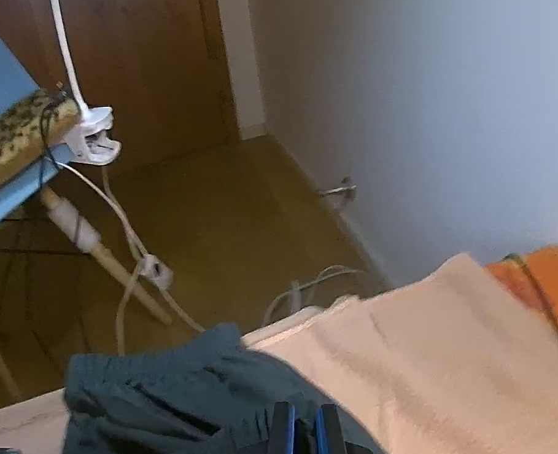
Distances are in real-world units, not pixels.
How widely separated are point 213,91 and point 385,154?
0.808 m

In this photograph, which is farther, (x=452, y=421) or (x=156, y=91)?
(x=156, y=91)

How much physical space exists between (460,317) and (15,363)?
88.6 cm

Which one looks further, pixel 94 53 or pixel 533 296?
pixel 94 53

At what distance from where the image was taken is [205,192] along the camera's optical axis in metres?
1.082

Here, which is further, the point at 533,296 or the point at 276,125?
the point at 276,125

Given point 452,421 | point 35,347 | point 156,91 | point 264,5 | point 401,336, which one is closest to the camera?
point 452,421

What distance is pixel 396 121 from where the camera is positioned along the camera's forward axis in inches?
20.90

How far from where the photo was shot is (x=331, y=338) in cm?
20.7

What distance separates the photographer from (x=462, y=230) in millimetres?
440

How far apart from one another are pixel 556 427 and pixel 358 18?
1.937 ft

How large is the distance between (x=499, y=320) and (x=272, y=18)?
0.961m

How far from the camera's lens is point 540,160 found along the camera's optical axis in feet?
0.944

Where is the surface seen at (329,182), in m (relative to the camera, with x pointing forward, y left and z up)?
(0.871, -0.116, 0.105)

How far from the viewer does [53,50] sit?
98.0cm

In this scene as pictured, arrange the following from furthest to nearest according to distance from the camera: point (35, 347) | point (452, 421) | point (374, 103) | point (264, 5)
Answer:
1. point (264, 5)
2. point (35, 347)
3. point (374, 103)
4. point (452, 421)

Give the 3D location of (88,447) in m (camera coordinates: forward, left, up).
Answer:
(0.155, 0.103, -0.108)

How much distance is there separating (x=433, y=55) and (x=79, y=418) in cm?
49.0

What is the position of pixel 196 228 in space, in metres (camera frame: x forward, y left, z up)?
(0.949, 0.209, 0.001)

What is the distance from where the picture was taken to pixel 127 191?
117.2cm

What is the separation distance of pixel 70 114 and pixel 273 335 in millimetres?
378

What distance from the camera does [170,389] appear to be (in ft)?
0.613

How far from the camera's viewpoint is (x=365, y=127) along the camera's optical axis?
24.91 inches
